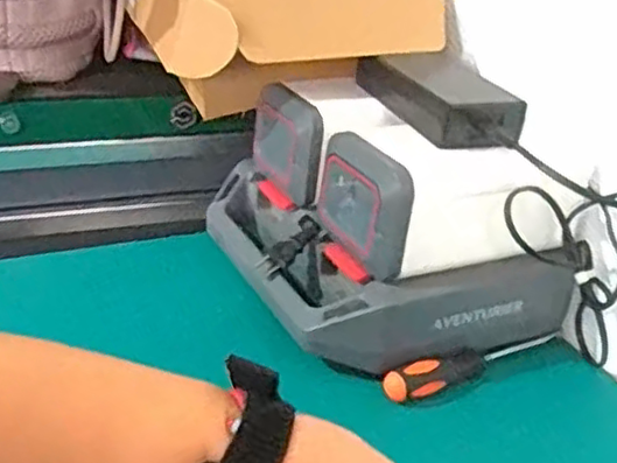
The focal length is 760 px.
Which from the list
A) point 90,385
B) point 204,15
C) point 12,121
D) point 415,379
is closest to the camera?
point 90,385

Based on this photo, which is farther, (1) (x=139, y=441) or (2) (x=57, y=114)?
(2) (x=57, y=114)

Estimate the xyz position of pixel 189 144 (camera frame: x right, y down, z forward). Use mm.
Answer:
(-132, -97, 827)

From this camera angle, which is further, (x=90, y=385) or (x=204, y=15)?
(x=204, y=15)

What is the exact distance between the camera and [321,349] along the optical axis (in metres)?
0.593

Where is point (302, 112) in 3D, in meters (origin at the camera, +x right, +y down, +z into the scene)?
(-0.006, -0.105, 0.672)

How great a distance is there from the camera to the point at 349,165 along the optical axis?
611 millimetres

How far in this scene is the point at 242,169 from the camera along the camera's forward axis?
0.769m

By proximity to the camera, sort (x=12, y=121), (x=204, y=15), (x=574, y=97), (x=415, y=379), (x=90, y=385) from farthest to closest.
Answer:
(x=574, y=97) → (x=12, y=121) → (x=204, y=15) → (x=415, y=379) → (x=90, y=385)

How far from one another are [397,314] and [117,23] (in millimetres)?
434

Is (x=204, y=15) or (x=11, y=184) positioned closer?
(x=204, y=15)

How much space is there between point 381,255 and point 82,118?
36.0 cm

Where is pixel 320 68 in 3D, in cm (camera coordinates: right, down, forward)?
(1.0, -14.9, 69.5)

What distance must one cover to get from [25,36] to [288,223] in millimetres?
315

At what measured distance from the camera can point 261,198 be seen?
2.483ft

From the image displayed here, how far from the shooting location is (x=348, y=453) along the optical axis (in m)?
0.285

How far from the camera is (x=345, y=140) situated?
620 mm

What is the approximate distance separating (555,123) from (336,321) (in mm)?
990

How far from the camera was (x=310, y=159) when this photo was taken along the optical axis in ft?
2.183

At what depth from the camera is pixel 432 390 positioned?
1.915 ft

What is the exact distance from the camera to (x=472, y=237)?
2.023ft

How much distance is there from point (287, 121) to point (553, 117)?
888mm

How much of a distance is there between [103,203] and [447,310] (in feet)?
1.357
